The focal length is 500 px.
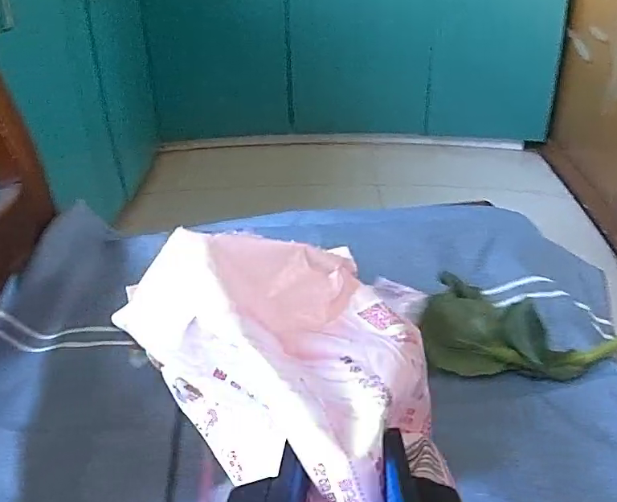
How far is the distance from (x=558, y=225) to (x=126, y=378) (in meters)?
1.221

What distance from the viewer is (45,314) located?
34.1cm

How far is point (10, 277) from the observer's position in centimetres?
32.8

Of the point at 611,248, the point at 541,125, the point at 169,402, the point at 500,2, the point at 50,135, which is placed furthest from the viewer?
the point at 541,125

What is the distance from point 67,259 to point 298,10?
1190 millimetres

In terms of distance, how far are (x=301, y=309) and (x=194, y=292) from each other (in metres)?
0.029

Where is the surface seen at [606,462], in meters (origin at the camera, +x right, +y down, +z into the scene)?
(0.162, 0.110, 0.214)

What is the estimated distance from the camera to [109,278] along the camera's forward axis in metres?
0.378

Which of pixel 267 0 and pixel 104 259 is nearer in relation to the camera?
pixel 104 259

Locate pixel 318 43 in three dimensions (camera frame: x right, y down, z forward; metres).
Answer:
(0.022, -0.616, 1.377)

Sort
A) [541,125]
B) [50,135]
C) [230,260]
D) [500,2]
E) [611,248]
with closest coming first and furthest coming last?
1. [230,260]
2. [50,135]
3. [611,248]
4. [500,2]
5. [541,125]

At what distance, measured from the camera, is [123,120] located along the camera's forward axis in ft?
4.005

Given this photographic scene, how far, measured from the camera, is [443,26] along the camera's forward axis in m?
1.330

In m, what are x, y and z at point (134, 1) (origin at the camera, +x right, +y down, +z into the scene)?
(-0.498, -0.726, 1.225)

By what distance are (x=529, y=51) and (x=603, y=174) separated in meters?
0.461

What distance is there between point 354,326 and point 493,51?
1500 millimetres

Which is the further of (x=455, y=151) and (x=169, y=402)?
(x=455, y=151)

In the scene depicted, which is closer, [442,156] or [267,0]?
[267,0]

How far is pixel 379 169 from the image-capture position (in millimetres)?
1442

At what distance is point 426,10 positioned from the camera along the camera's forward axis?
1.304 metres

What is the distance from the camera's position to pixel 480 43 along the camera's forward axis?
135.3 cm

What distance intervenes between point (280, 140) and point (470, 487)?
57.17 inches

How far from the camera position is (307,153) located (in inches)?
60.49
